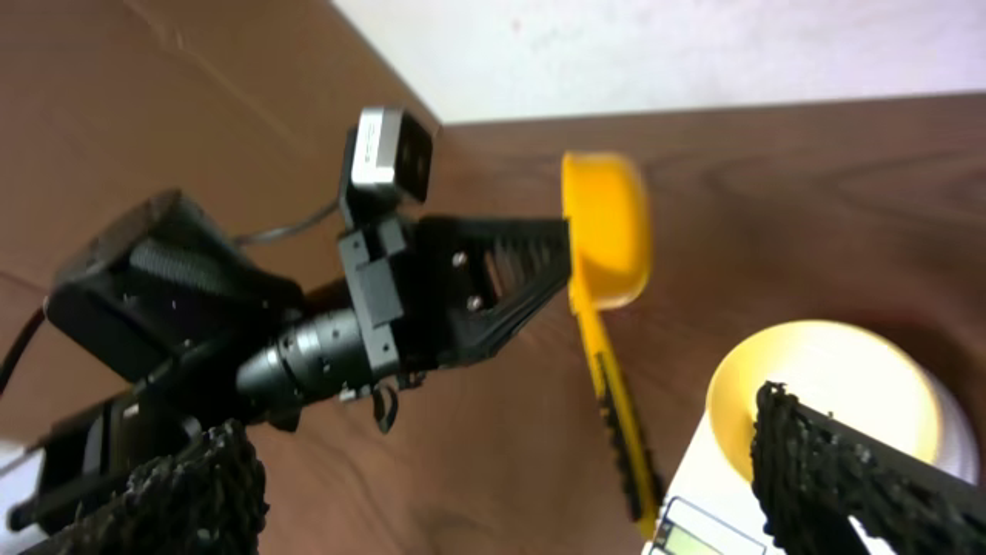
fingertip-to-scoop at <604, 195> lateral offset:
4.3 cm to the right
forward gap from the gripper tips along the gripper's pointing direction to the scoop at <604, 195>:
11.1 cm
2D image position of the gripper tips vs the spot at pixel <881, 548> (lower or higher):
higher
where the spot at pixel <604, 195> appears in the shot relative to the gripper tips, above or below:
above
